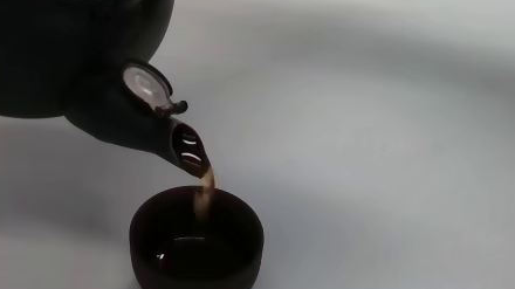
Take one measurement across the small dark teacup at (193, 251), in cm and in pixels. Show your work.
Real span ≈ 5.2 cm
Endpoints: (134, 272), (262, 229)
Span in pixels = √((262 − 134)² + (272 − 229)²) = 135 px
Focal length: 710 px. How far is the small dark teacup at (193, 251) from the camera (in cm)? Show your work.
Depth = focal length × real span ÷ span in pixels = 710 × 5.2 ÷ 135 = 27.3 cm
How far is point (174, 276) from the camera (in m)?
0.265
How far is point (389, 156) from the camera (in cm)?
35.9
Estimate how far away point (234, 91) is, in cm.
41.0
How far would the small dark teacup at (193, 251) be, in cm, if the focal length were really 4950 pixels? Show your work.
Depth = focal length × real span ÷ span in pixels = 4950 × 5.2 ÷ 135 = 190.7 cm
